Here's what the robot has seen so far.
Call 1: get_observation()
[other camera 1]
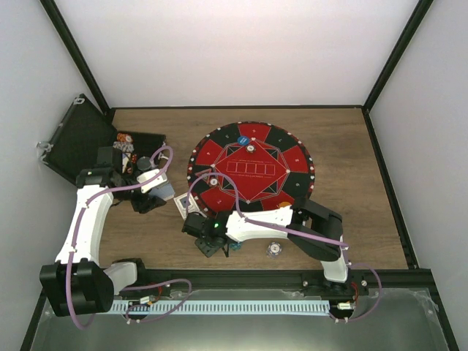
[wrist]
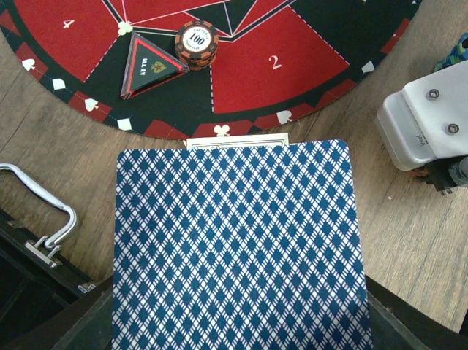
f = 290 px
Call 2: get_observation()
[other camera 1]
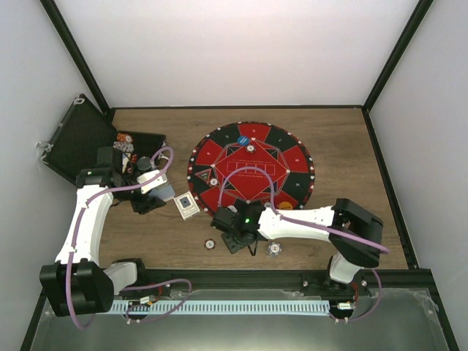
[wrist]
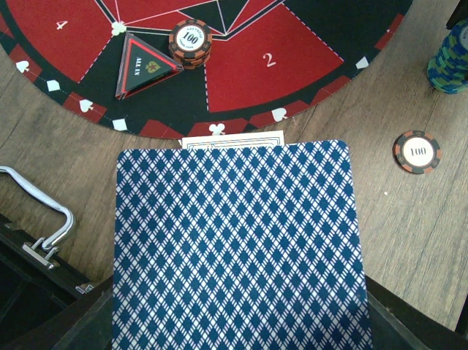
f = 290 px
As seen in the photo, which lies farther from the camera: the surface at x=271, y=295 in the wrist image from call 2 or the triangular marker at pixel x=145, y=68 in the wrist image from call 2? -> triangular marker at pixel x=145, y=68 in the wrist image from call 2
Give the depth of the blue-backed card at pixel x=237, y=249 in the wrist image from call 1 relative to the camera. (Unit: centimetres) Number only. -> 7.1
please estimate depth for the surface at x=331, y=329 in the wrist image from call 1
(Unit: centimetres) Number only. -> 6.7
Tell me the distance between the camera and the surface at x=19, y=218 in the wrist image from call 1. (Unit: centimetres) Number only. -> 26.6
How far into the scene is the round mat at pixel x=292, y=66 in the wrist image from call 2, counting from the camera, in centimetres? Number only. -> 27.4
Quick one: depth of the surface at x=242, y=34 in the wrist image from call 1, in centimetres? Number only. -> 28.4
